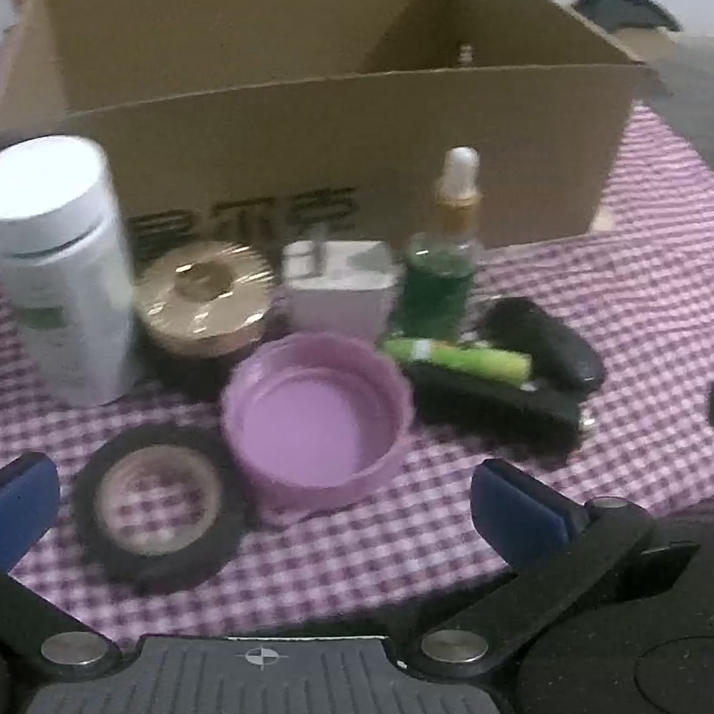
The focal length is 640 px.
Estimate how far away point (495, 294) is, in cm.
30.6
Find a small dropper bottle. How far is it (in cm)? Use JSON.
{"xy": [441, 259], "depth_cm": 24.7}
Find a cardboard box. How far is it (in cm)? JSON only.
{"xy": [260, 97], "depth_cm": 23.7}
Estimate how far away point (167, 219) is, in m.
0.27
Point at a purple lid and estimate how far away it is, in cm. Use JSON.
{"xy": [317, 418], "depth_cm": 25.1}
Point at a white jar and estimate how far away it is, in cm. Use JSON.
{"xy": [50, 236], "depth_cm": 20.7}
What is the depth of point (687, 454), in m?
0.24
